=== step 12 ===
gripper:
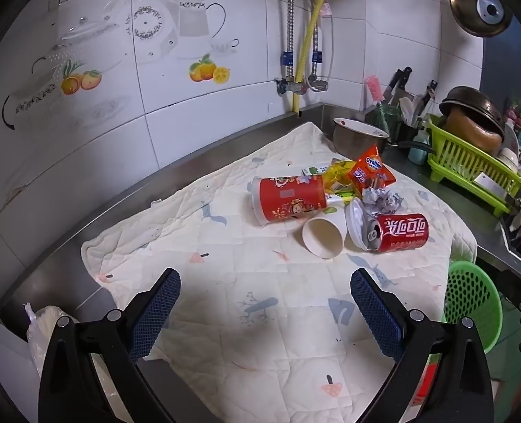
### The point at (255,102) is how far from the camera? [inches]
18.7 inches.

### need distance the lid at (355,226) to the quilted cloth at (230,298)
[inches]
8.7 inches.

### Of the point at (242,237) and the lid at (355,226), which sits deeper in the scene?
The point at (242,237).

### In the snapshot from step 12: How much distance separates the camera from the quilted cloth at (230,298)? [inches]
11.2 inches.

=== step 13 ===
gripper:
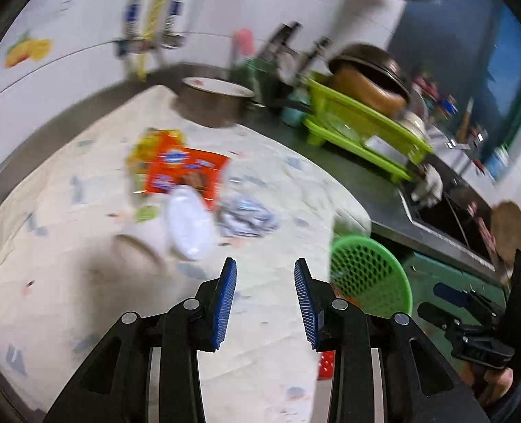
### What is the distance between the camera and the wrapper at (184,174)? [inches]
10.3 inches.

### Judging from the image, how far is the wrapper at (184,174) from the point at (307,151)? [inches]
14.9 inches.

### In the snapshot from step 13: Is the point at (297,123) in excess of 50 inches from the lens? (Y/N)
N.

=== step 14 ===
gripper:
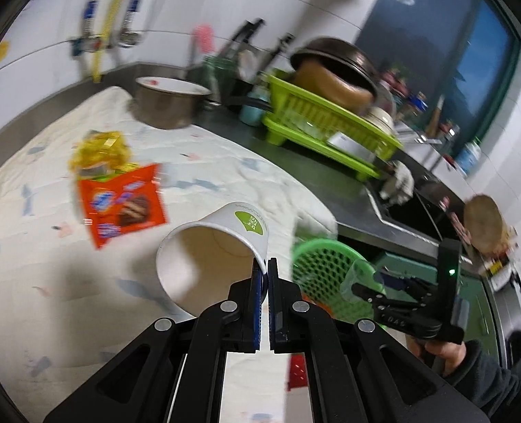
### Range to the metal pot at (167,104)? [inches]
15.2 inches.

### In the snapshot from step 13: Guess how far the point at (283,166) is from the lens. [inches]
17.4 inches.

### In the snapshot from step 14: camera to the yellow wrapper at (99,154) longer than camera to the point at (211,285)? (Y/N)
Y.

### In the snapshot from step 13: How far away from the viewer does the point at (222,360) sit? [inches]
7.4 inches.

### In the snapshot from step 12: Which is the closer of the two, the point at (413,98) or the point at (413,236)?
The point at (413,236).

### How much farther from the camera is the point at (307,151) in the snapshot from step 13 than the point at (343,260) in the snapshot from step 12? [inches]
8.6 inches.

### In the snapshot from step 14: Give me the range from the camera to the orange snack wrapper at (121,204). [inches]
8.2 inches.

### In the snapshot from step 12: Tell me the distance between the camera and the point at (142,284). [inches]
11.5 inches.

